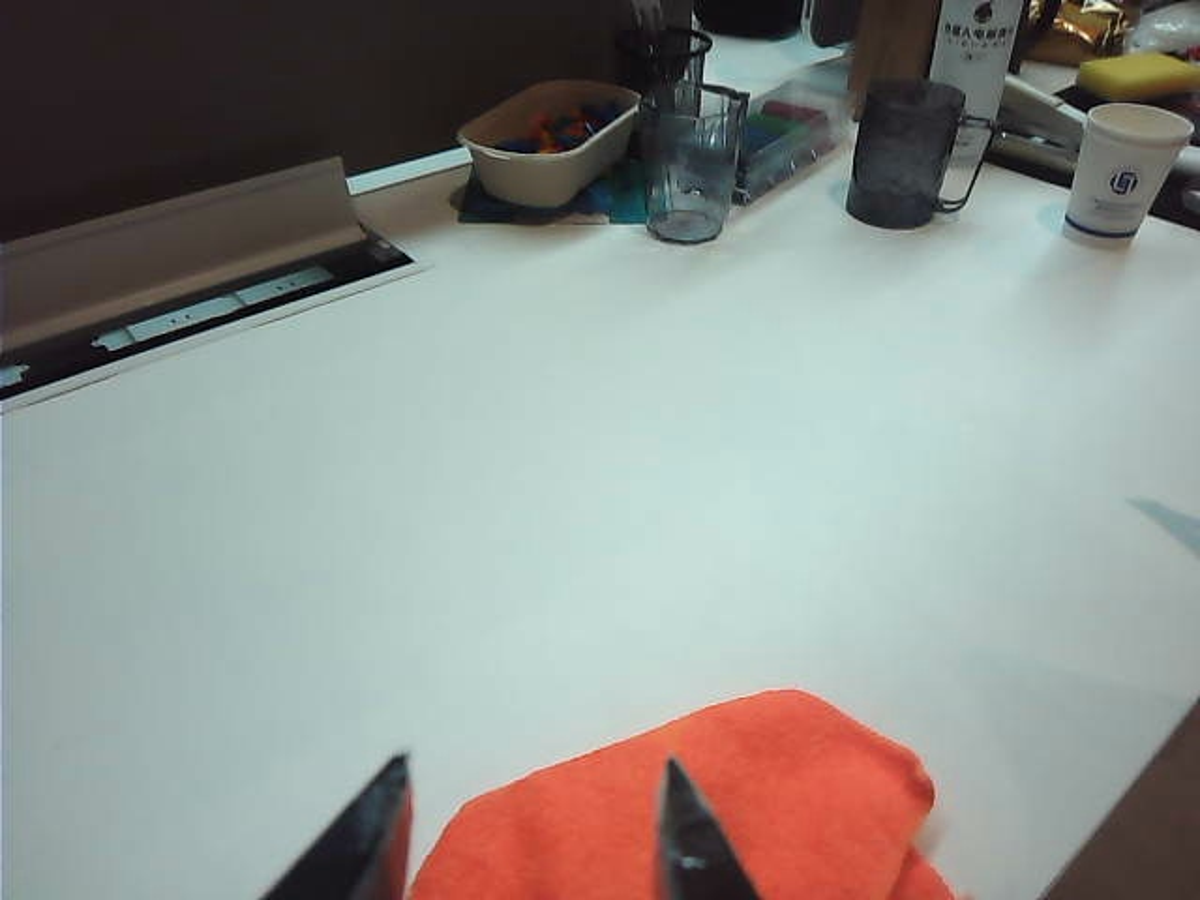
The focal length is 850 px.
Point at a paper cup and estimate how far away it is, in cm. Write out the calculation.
Pixel: (1122, 167)
Opposite edges: (1113, 240), (1142, 105)
Size in the image = √((1142 - 1113)² + (240 - 105)²) = 138 px
Physical size ≈ 10.1 cm
Distance = focal length · physical size / size in the image = 850 · 10.1 / 138 = 62.2 cm
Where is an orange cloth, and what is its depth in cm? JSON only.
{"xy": [750, 795], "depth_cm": 30.9}
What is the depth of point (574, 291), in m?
0.622
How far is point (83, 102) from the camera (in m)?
0.573
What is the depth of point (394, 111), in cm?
71.9
